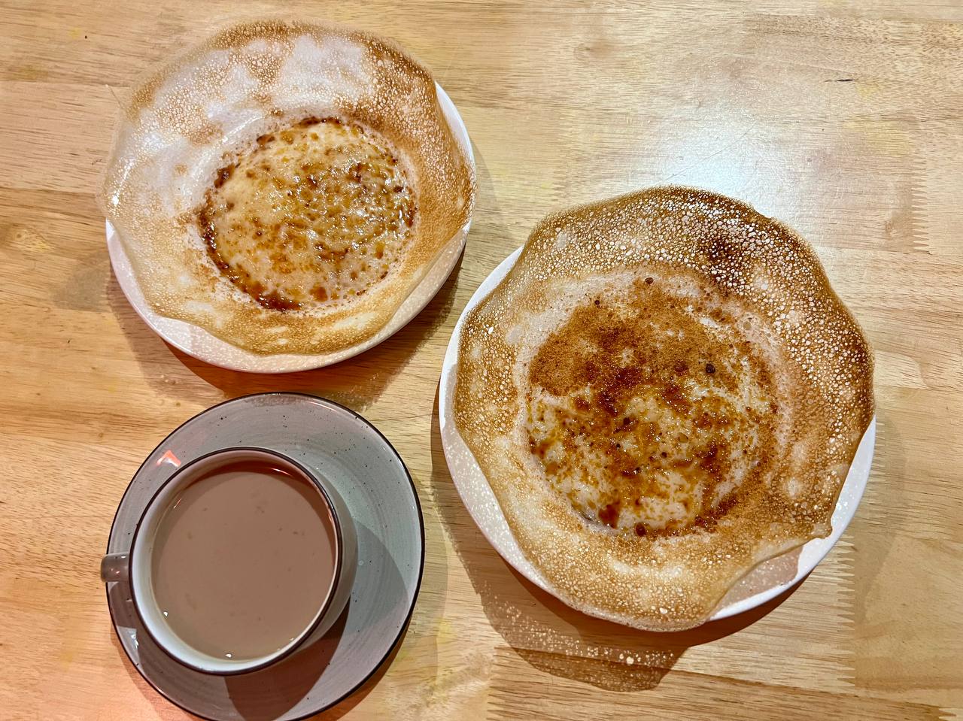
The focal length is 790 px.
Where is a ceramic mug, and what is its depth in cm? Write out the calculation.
Position in the image: (144, 546)
Edges: (104, 581), (356, 539)
Size in pixels = sqrt((356 - 104)^2 + (581 - 539)^2) = 255 px
Actual size ≈ 11.0 cm
Distance from the camera = focal length * actual size / size in pixels = 790 * 11.0 / 255 = 34.1 cm
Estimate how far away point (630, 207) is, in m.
0.406
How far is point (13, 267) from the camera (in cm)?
47.5
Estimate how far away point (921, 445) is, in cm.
42.2
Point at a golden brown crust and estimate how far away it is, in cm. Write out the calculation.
Position in the image: (662, 399)
Edges: (619, 619), (704, 192)
Size in pixels = sqrt((704 - 619)^2 + (619 - 192)^2) = 435 px
Actual size ≈ 22.3 cm
Distance from the camera = focal length * actual size / size in pixels = 790 * 22.3 / 435 = 40.5 cm
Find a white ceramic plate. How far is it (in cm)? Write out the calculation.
Position in the image: (511, 552)
Edges: (442, 433), (824, 556)
Size in pixels = sqrt((824 - 442)^2 + (556 - 433)^2) = 401 px
Actual size ≈ 19.1 cm
Distance from the camera = focal length * actual size / size in pixels = 790 * 19.1 / 401 = 37.6 cm
